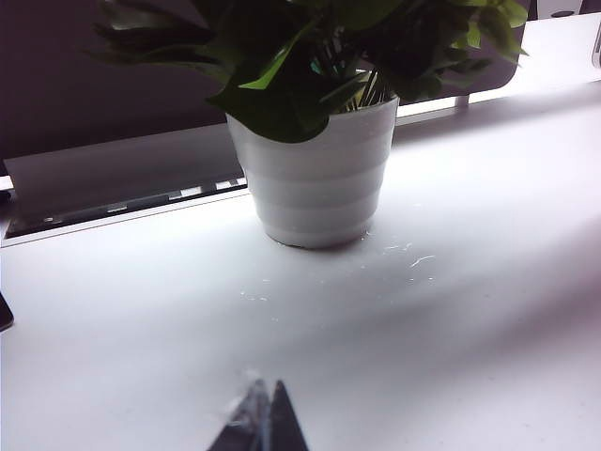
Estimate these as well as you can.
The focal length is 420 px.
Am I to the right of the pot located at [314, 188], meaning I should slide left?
No.
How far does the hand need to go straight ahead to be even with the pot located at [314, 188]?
~10.0 inches.
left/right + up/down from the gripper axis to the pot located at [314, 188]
Right 0.4 inches; down 2.4 inches.
